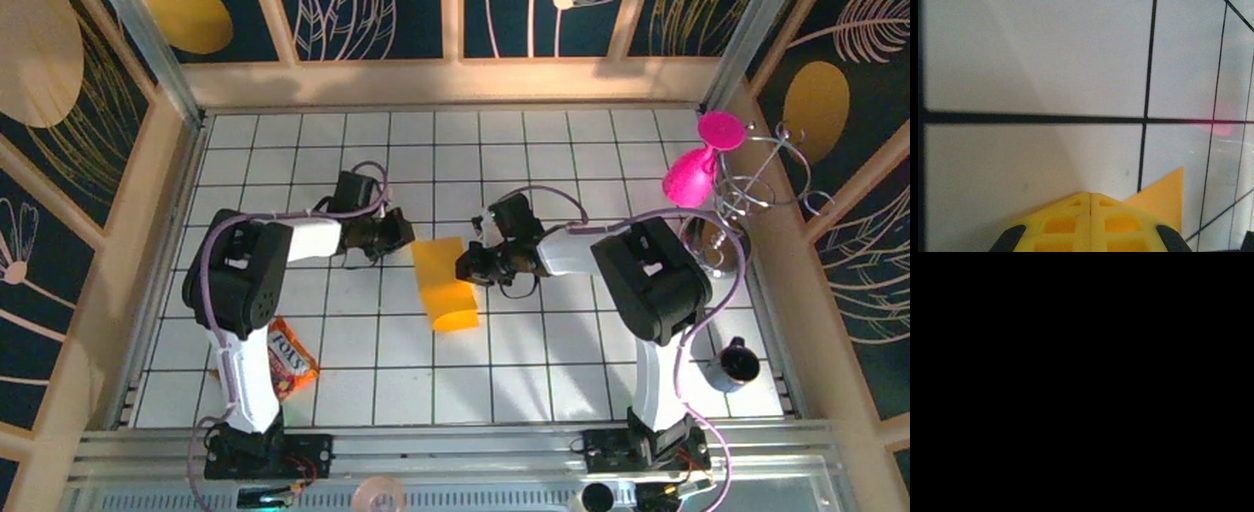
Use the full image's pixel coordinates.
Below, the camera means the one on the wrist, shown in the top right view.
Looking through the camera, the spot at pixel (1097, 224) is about 6.4 centimetres away.
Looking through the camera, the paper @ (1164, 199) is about 14.1 centimetres away.
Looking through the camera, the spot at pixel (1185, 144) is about 15.1 centimetres away.
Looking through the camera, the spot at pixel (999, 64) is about 6.5 centimetres away.
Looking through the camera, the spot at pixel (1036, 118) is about 7.5 centimetres away.
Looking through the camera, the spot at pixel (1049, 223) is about 7.1 centimetres away.
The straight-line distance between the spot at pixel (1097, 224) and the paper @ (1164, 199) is 9.4 centimetres.
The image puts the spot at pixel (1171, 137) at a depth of 13.6 centimetres.
